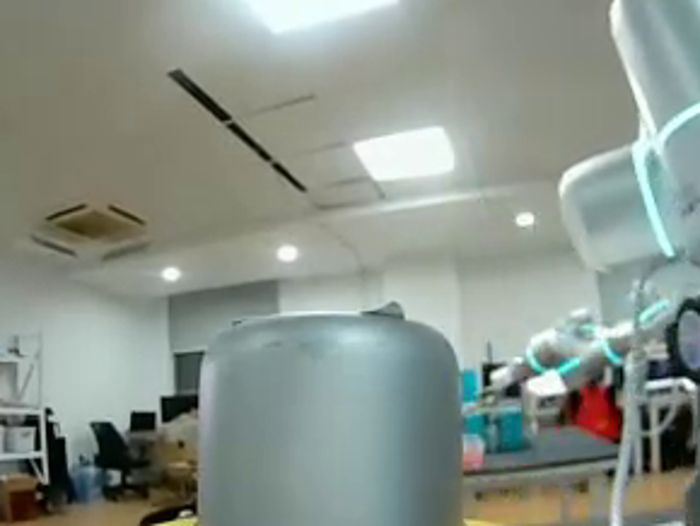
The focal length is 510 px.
How do point (x=20, y=3) and point (x=225, y=495) compare, which is closer to the camera? Point (x=225, y=495).
Say the depth of point (x=117, y=522). 351 centimeters.
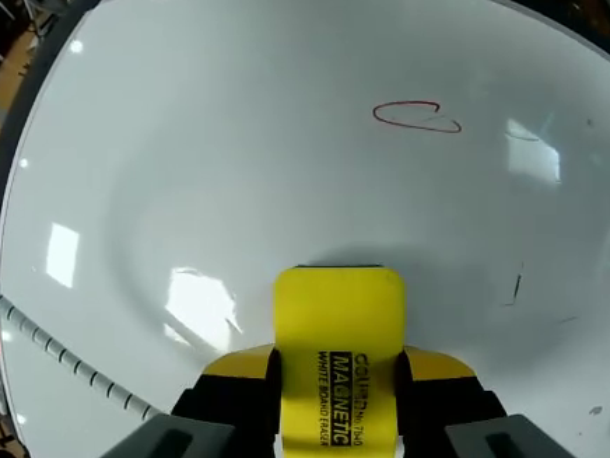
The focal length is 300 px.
How do point (x=195, y=297) and the eraser located at (x=339, y=343) compare, which is closer to the camera? The eraser located at (x=339, y=343).
Say the depth of the whiteboard located at (x=235, y=118). 16 centimeters.
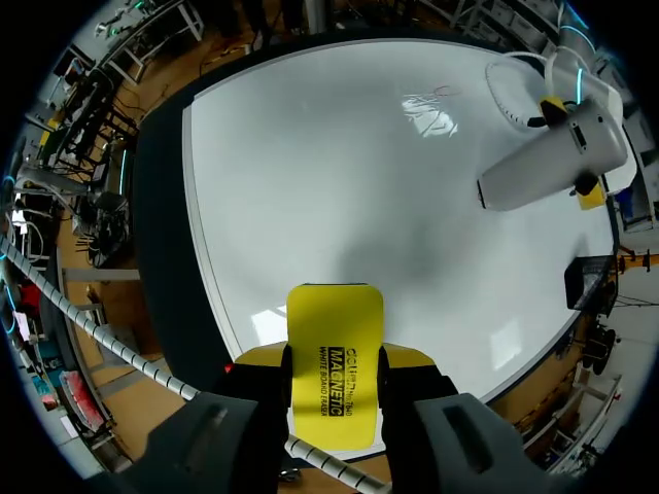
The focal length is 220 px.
How do point (x=315, y=386) and point (x=322, y=221) compare, which is closer to the camera? Point (x=315, y=386).
Say the depth of the yellow eraser located at (x=335, y=341). 10 centimeters.
